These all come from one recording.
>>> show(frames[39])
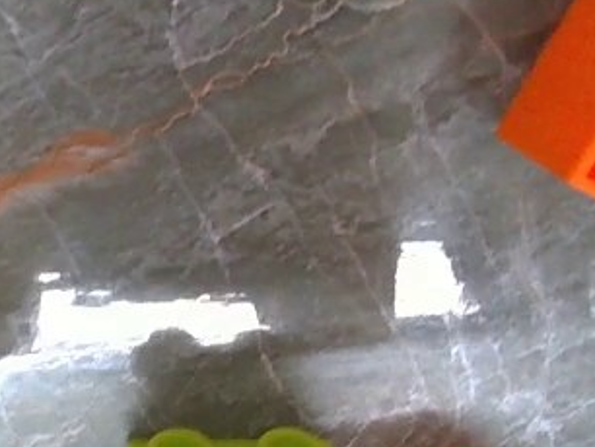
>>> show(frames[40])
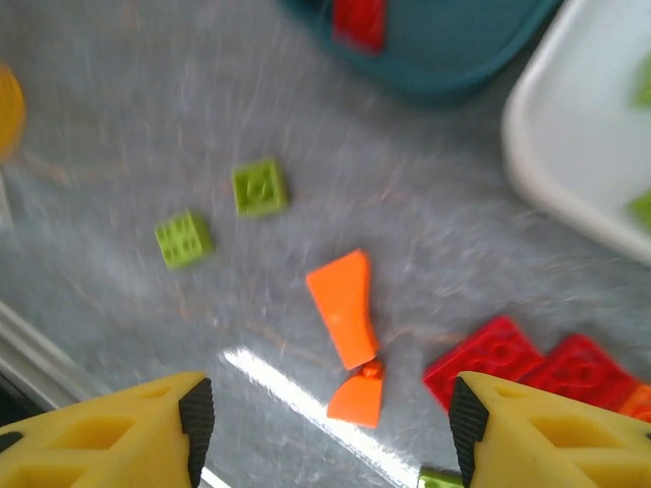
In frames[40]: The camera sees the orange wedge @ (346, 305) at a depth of 25cm.
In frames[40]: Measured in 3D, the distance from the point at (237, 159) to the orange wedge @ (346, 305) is 14cm.
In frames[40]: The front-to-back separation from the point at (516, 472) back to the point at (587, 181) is 18cm.
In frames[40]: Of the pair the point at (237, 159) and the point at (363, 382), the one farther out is the point at (237, 159).
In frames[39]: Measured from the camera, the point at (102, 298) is 11cm away.
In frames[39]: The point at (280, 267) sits 11cm from the camera.
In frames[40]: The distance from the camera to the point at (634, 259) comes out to 24cm.
